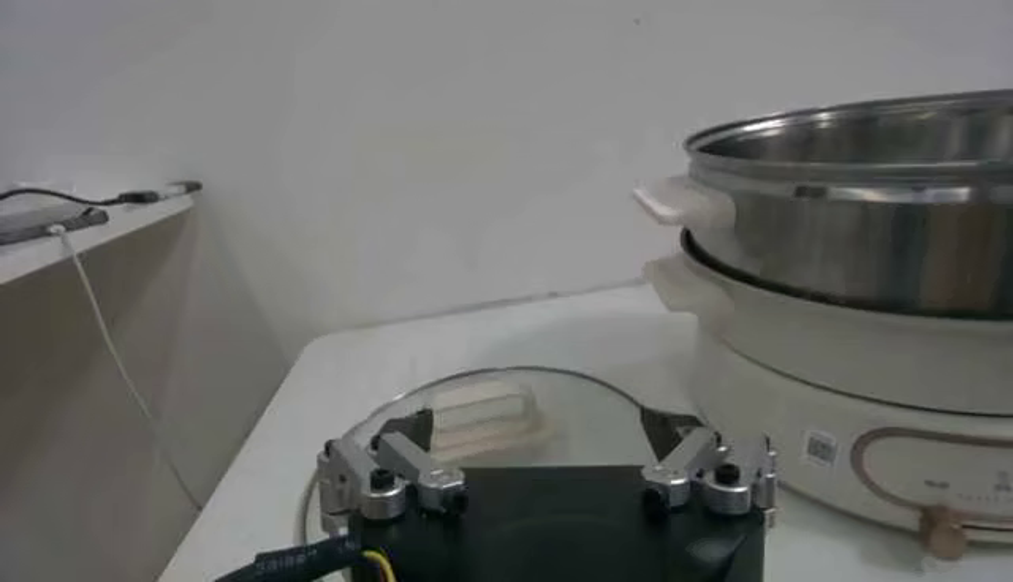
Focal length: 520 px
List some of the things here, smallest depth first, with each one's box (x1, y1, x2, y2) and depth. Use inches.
stainless steel steamer pot: [635, 90, 1013, 319], 9.3 in
white electric cooker: [646, 248, 1013, 558], 10.9 in
white cable: [294, 470, 318, 546], 15.1 in
black cable: [0, 180, 203, 207], 23.0 in

